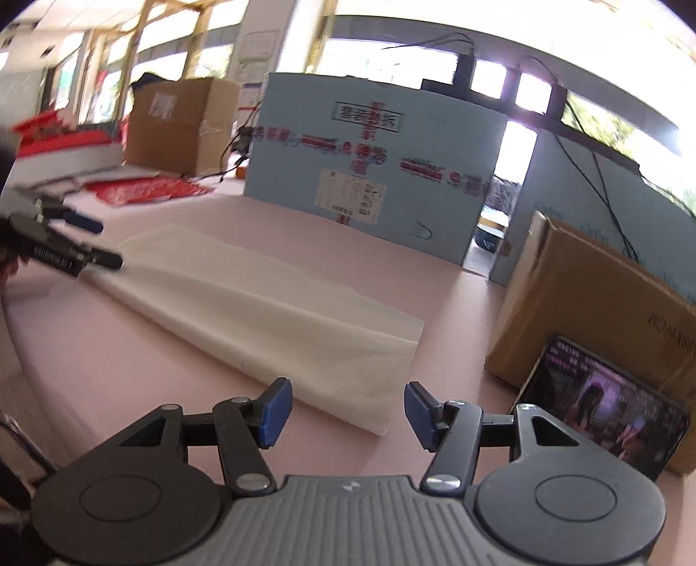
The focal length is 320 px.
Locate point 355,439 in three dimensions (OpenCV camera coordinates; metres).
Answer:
(0.004, 0.076, 0.181)

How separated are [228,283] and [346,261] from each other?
17.6 cm

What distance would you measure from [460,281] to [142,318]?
0.418m

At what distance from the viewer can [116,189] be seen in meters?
0.523

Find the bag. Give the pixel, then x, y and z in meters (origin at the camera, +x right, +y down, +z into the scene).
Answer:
(261, 314), at (-0.071, 0.003, 0.258)

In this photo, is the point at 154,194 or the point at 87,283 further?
the point at 154,194

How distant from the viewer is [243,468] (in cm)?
6.0

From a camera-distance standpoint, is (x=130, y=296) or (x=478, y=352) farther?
(x=478, y=352)

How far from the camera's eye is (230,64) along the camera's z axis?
177.6 cm

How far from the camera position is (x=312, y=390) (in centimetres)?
20.2

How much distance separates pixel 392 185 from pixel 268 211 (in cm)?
22.8

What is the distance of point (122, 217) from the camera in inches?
15.86

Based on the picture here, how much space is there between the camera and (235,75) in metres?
1.799

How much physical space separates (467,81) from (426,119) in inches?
4.18

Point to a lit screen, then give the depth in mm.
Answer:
(605, 405), 176 mm

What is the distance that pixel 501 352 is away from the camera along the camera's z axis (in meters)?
0.242

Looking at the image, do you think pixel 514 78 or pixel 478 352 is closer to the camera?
pixel 478 352

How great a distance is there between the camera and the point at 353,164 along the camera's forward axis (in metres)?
0.539

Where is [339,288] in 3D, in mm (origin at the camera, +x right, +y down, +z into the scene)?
(-10, -23, 348)
